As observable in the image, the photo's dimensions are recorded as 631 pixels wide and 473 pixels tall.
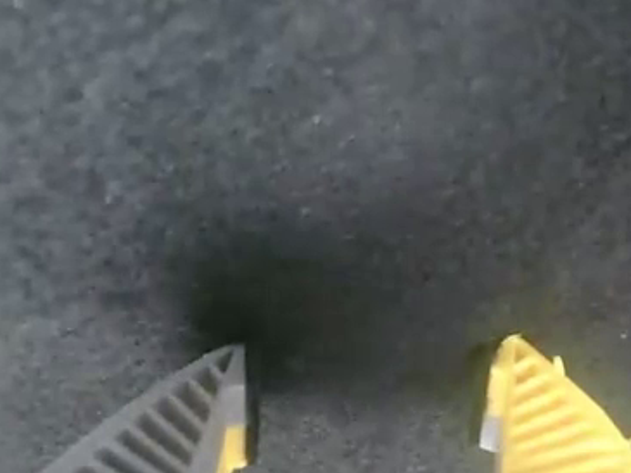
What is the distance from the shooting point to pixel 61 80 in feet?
0.352

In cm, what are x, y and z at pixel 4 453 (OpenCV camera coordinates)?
(-6.0, 4.2, 15.3)

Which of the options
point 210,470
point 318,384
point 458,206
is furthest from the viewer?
point 318,384

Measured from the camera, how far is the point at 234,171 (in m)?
0.118

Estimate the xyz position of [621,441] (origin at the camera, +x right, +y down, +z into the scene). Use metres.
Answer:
(0.040, 0.027, 0.102)

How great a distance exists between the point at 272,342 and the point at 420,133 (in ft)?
0.157

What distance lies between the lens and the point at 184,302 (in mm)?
133

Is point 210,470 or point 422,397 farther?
point 422,397

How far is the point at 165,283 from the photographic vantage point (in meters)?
0.130

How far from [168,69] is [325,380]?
0.220 feet

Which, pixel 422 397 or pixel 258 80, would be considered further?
pixel 422 397

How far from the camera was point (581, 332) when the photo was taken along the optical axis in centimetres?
14.5

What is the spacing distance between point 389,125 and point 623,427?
0.092 m

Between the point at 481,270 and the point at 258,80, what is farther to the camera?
the point at 481,270

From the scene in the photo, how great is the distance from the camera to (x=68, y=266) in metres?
0.126

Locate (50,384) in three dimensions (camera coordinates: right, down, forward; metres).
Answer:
(-0.048, 0.027, 0.142)

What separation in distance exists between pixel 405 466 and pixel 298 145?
82 millimetres

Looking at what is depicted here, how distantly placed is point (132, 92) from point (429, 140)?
0.043m

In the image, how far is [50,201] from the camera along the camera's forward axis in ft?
0.389

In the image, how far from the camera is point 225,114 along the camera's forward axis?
0.112m

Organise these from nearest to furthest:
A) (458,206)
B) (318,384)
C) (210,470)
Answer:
1. (210,470)
2. (458,206)
3. (318,384)

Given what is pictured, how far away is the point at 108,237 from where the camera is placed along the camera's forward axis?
4.86 inches
